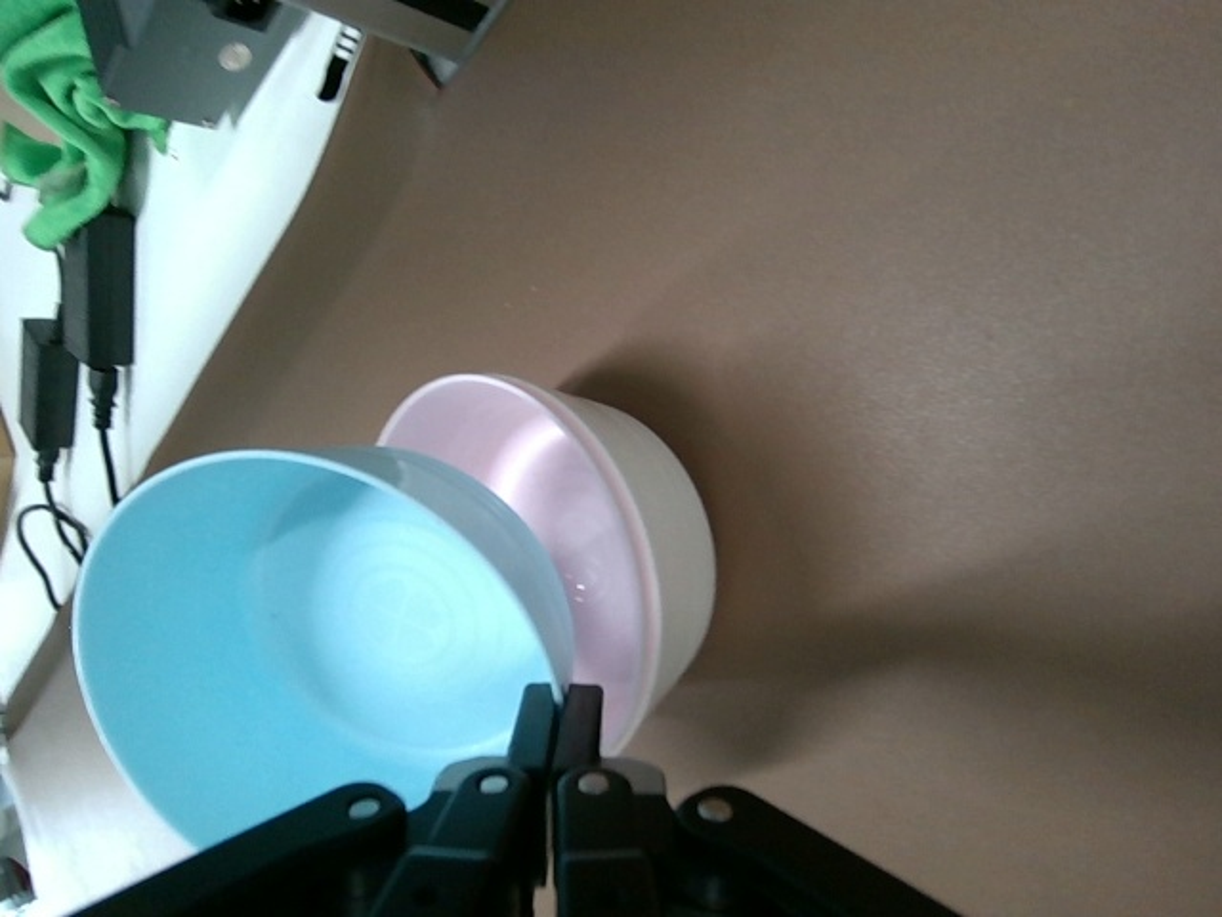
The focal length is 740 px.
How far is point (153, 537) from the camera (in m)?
0.163
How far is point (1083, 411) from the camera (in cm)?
15.6
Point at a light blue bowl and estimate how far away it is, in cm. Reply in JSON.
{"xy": [287, 652], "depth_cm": 19.7}
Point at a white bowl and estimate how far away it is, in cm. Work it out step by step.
Pixel: (673, 526)
Edges: (472, 374), (689, 665)
Apparent size = sqrt((689 - 472)^2 + (665 - 374)^2) = 363 px
Physical size ≈ 11.0 cm
Depth = focal length * physical size / apparent size = 740 * 11.0 / 363 = 22.4 cm
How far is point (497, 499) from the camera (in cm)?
17.9
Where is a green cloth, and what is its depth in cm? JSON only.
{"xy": [58, 115], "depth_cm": 47.3}
